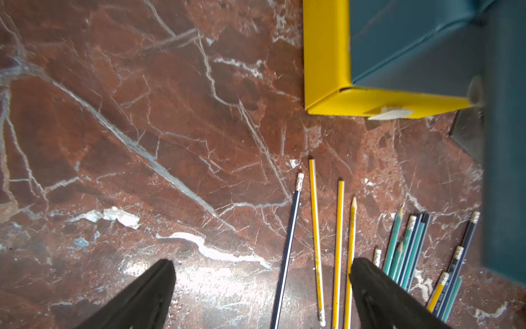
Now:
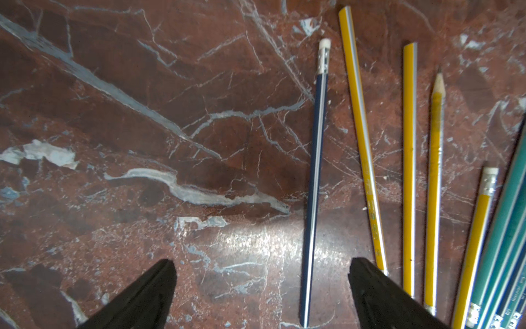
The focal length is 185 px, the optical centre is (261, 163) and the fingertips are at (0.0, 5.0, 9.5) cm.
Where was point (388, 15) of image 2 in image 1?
[332, 163]
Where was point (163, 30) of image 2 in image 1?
[215, 153]
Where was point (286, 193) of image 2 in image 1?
[270, 255]
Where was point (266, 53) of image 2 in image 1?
[270, 173]
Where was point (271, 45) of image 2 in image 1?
[273, 170]
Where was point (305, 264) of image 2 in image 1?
[276, 304]
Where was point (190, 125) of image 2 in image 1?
[220, 208]
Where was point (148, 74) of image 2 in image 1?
[201, 176]
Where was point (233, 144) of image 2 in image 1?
[243, 222]
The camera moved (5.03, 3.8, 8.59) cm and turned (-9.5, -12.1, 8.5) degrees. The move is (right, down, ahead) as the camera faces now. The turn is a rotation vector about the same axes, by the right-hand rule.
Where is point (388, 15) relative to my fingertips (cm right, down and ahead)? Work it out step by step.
Same point in image 1: (332, 163)
Lens distortion: small
With the camera's turn undone = (332, 163) rotated by (9.5, 12.1, -8.5) degrees = (380, 115)
Disparity in y = 115 − 15 = 100 px
Pixels from centre = 115 − 163 = -48 px
Depth = (focal length × move down − pixels from centre × move ahead) / disparity = (185 × 3.8 − (-48) × 8.59) / 100 = (703 − (-412.32)) / 100 = 1115.32 / 100 = 11.2 cm
Right of the camera ≈ 7.7 cm
Down from the camera ≈ -8.4 cm
Offset = (right, down, depth) − fingertips = (7.7, -8.4, 11.2) − (0.0, 5.0, 9.5) = (7.7, -13.4, 1.7) cm
If I closed now, would that point be between the fingertips? no
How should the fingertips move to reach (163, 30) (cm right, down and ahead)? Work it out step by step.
Same point in image 1: (215, 153)
Lens distortion: small
With the camera's turn undone = (215, 153) rotated by (9.5, 12.1, -8.5) degrees = (251, 126)
Disparity in y = 126 − 30 = 96 px
Pixels from centre = 126 − 163 = -37 px
Depth = (focal length × move down − pixels from centre × move ahead) / disparity = (185 × 3.8 − (-37) × 8.59) / 96 = (703 − (-317.83)) / 96 = 1020.83 / 96 = 10.6 cm
Right of the camera ≈ -5.7 cm
Down from the camera ≈ -7.1 cm
Offset = (right, down, depth) − fingertips = (-5.7, -7.1, 10.6) − (0.0, 5.0, 9.5) = (-5.7, -12.1, 1.1) cm
If I closed now, would that point be between the fingertips? no
